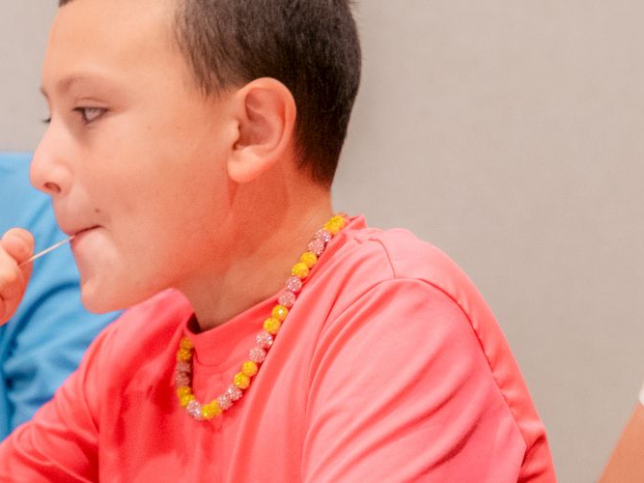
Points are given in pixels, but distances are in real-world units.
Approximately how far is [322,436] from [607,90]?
1107 millimetres

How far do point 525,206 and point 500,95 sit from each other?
15cm

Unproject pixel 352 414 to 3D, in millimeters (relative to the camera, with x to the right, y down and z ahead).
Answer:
(18, 101, 833)

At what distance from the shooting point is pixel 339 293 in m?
0.92

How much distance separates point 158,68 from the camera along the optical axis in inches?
37.6

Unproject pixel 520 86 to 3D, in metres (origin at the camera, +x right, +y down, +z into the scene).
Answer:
(0.25, -0.20, 1.82)

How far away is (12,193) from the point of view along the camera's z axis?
152 centimetres

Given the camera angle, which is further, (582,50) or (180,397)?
(582,50)

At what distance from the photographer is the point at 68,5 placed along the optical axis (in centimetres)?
100

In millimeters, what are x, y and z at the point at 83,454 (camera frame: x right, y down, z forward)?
(-179, 160, 1068)

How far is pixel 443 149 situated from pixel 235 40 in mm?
863

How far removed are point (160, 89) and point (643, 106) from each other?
3.43 ft

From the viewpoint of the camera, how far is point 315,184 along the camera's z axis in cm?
102

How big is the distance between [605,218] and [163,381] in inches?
38.8

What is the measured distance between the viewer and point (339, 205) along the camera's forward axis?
180cm

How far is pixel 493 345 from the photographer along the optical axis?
0.91 m

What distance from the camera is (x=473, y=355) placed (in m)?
0.88

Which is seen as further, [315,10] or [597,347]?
[597,347]

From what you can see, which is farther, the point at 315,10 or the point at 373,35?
the point at 373,35

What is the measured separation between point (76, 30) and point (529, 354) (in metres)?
1.06

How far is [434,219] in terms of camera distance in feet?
5.97
